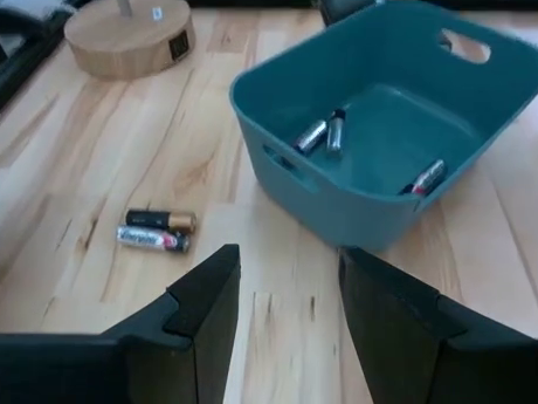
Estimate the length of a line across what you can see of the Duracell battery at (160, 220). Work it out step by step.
Real span ≈ 5.0 cm
Endpoints: (125, 218), (195, 223)
Span in the image = √((195 - 125)² + (223 - 218)²) = 70 px
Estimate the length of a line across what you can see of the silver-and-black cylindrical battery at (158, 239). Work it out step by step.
Real span ≈ 5.1 cm
Endpoints: (118, 234), (189, 243)
Span in the image = √((189 - 118)² + (243 - 234)²) = 72 px
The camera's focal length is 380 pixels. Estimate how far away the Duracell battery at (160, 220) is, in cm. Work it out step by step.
Distance = focal length × real span / span in the image = 380 × 5.0 / 70 = 27.1 cm
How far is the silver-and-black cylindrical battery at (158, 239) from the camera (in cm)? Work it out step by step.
Distance = focal length × real span / span in the image = 380 × 5.1 / 72 = 26.9 cm
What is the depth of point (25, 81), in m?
0.398
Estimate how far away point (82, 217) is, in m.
0.283
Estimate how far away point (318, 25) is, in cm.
45.6
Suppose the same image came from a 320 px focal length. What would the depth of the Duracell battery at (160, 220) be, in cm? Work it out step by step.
Distance = focal length × real span / span in the image = 320 × 5.0 / 70 = 22.9 cm
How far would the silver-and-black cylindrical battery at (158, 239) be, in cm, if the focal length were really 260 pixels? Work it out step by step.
Distance = focal length × real span / span in the image = 260 × 5.1 / 72 = 18.4 cm
